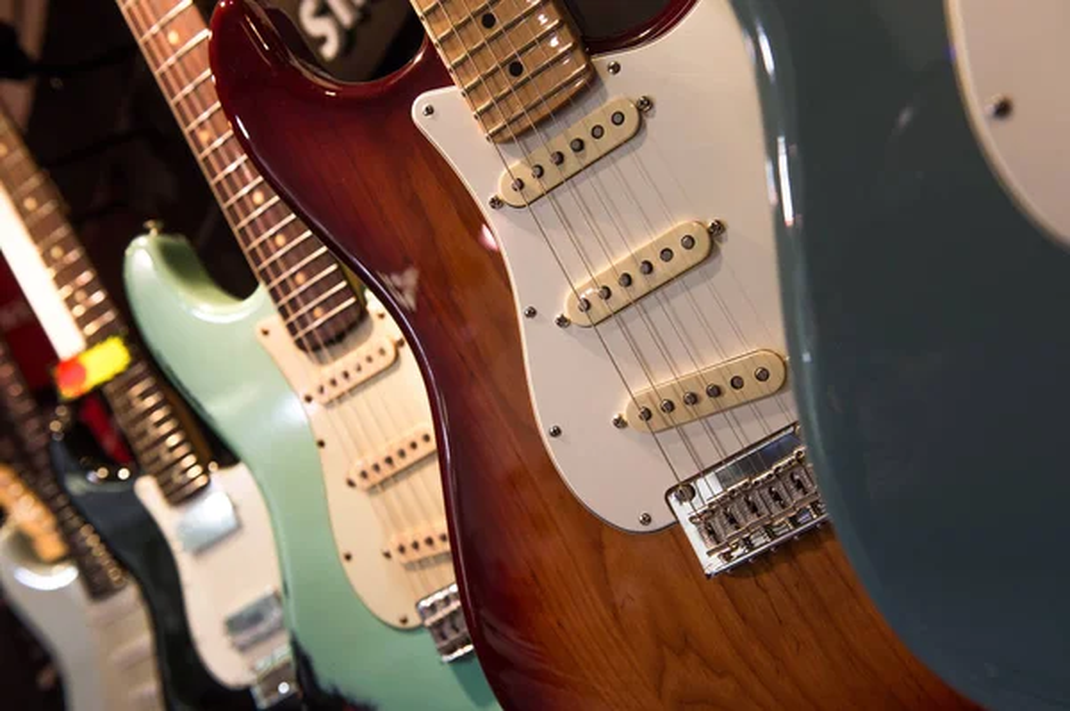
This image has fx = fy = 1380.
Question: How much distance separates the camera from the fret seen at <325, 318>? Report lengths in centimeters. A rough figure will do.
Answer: 80 cm.

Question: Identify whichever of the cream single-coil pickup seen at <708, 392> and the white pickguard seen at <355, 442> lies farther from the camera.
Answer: The white pickguard.

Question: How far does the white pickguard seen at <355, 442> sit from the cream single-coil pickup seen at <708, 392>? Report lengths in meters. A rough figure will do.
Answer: 0.27 m.

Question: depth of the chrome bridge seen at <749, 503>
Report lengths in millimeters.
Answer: 603 mm.

